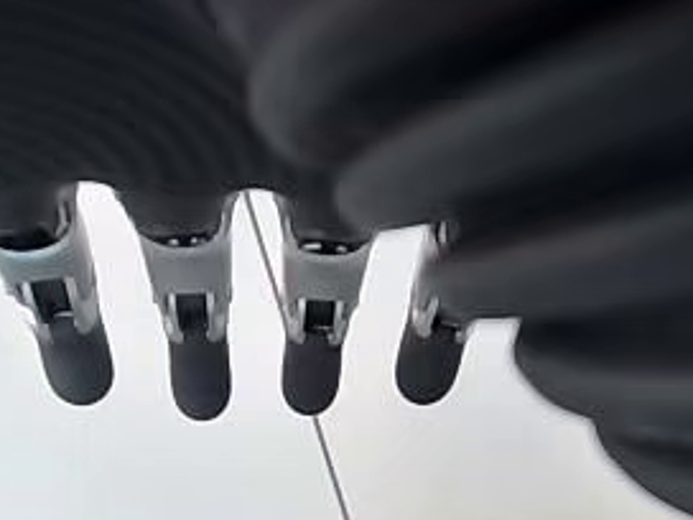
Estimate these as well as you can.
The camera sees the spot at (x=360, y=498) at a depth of twenty-two inches.
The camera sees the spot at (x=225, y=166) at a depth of four inches.
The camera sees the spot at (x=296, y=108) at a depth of three inches.
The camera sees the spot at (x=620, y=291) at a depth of three inches.
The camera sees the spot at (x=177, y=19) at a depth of three inches.
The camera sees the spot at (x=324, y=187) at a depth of four inches.
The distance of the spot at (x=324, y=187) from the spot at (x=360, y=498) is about twenty inches.
